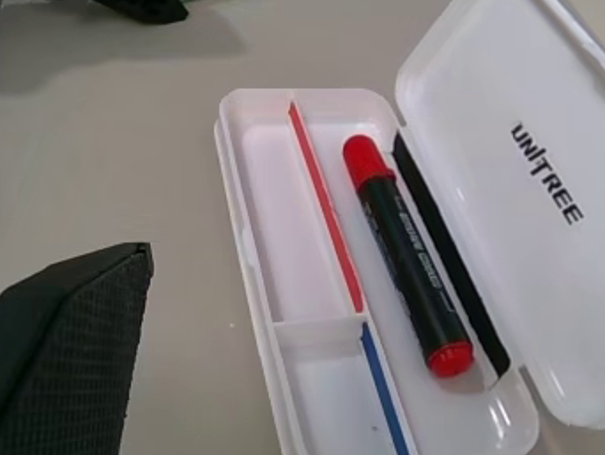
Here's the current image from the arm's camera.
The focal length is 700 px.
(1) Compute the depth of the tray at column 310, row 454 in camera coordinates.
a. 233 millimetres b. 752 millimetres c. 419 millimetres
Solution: a.
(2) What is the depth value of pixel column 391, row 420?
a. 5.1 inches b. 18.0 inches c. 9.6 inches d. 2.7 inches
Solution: c.
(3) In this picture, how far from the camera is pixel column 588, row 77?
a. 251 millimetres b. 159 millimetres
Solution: a.
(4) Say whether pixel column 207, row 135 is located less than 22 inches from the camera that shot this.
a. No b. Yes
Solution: b.
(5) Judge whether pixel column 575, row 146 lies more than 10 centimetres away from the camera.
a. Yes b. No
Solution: a.
